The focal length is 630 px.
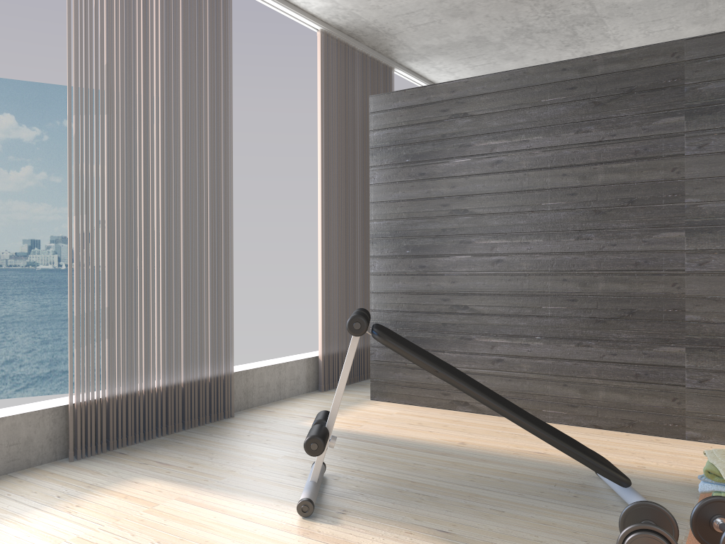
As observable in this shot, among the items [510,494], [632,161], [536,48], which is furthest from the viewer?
[536,48]

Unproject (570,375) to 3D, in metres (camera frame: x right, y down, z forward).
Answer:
(1.22, 0.61, 3.68)

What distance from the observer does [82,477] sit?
2782 millimetres

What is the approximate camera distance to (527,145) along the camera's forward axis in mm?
3813

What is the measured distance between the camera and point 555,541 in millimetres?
2111

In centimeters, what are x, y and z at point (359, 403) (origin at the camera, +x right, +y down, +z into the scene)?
(-2, 90, 432)

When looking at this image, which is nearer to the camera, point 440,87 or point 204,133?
point 204,133

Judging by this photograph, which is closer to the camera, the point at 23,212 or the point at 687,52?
the point at 687,52

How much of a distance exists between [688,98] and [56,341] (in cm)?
3131

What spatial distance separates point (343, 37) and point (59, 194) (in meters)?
28.8

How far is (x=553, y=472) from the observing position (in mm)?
2825

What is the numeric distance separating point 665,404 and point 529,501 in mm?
1369

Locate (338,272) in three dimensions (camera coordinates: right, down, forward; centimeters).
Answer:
(-19, 0, 490)

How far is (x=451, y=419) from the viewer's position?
3837 mm

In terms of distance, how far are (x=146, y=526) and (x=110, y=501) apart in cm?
34

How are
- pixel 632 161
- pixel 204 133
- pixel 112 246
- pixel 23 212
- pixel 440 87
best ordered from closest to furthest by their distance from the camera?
pixel 112 246
pixel 632 161
pixel 204 133
pixel 440 87
pixel 23 212

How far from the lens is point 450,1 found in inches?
171

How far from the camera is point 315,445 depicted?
2.34 m

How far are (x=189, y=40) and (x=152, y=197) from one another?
985 millimetres

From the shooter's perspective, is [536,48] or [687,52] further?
[536,48]

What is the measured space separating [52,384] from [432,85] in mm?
30390

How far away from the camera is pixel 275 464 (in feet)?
9.73

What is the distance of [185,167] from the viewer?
142 inches
